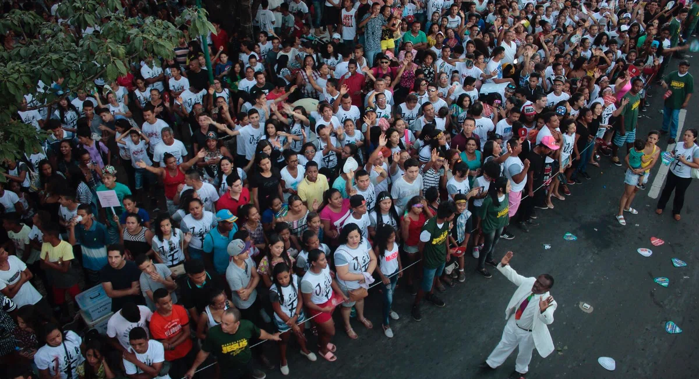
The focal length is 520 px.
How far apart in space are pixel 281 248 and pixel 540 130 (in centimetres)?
487

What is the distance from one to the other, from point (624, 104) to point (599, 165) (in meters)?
1.36

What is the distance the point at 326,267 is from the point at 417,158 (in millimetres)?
2919

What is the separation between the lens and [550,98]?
964 centimetres

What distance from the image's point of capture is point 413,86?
10430mm

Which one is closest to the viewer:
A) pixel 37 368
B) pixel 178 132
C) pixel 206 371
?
pixel 37 368

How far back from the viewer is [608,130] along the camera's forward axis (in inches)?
407

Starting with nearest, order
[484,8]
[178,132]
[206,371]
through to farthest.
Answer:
[206,371], [178,132], [484,8]

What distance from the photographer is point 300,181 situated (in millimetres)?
7188

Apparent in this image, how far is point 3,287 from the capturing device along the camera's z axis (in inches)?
217

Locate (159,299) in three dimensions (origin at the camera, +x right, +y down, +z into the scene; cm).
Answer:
(-184, 107, 507)

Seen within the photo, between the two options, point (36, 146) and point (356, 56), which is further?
point (356, 56)

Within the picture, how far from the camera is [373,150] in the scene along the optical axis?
829 cm

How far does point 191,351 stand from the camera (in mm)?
5887

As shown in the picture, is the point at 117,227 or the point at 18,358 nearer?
the point at 18,358

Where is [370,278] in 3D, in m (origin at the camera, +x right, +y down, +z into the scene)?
(0.25, 1.03, 6.04)

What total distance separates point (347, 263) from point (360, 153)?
9.32ft

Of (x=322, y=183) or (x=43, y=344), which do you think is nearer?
(x=43, y=344)

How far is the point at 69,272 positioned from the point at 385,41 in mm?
7763

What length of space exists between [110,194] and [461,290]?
4742 millimetres

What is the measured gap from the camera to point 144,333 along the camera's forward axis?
4.85 m

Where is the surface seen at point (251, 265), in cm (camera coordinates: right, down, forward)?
(-109, 84, 580)

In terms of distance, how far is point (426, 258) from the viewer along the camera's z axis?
6.44m
